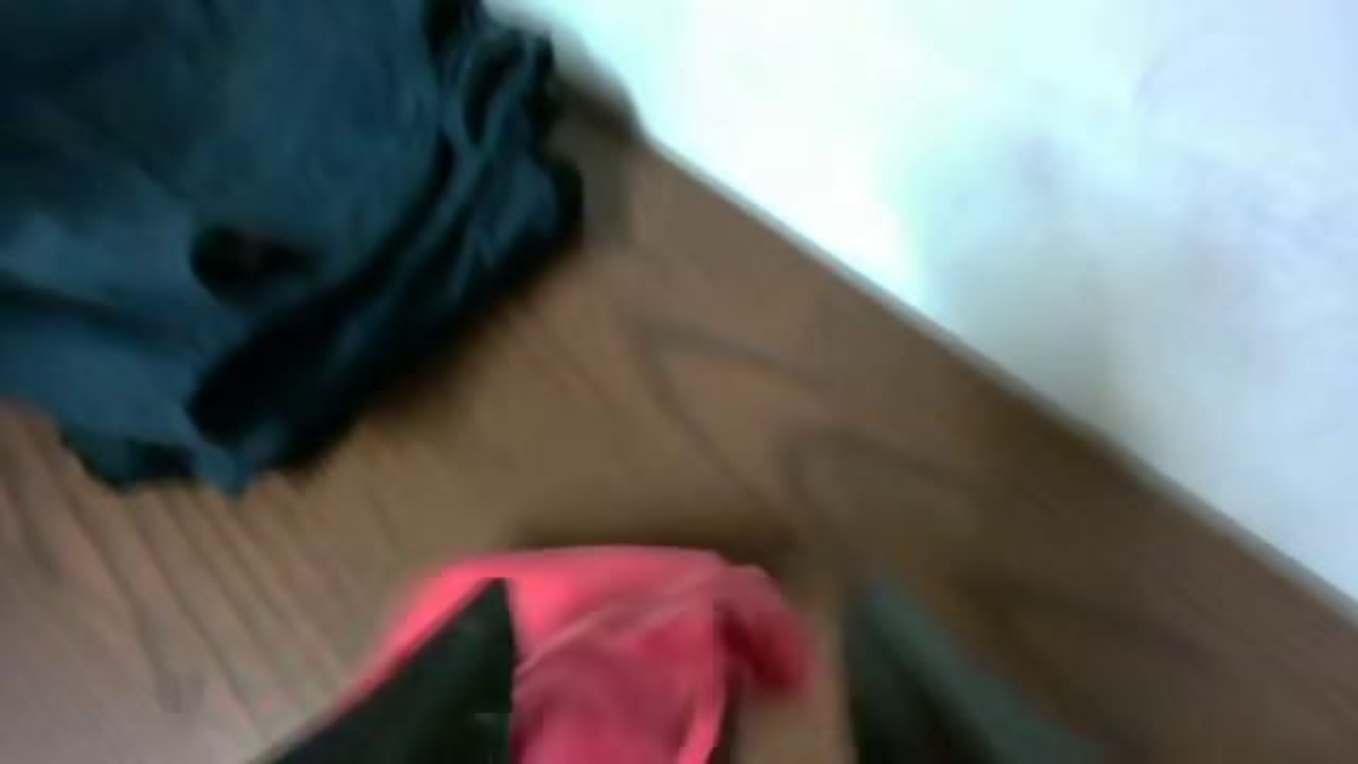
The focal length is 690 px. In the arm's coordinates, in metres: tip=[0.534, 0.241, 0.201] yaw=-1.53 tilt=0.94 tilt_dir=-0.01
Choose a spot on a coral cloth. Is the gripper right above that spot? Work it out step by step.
Coral cloth: pixel (616, 635)
Going straight down, the gripper lands at: (638, 714)
Offset right in the picture ≈ -0.009 m
Offset up in the picture ≈ 0.025 m
Picture right, in the arm's axes = (cos(yaw), sin(yaw)) = (cos(-1.53), sin(-1.53)) = (0.041, -0.999)
Picture up, in the arm's axes = (-sin(yaw), cos(yaw)) = (0.999, 0.041)
Move = offset right × picture right + offset up × picture up = -0.009 × (0.041, -0.999) + 0.025 × (0.999, 0.041) = (0.025, 0.010) m
Target = tip + move = (0.534, 0.241) + (0.025, 0.010) = (0.559, 0.251) m
Length of the move = √(0.025² + 0.010²) = 0.027 m
Lined up (within 0.02 m)? 0.027 ≥ 0.02, so no
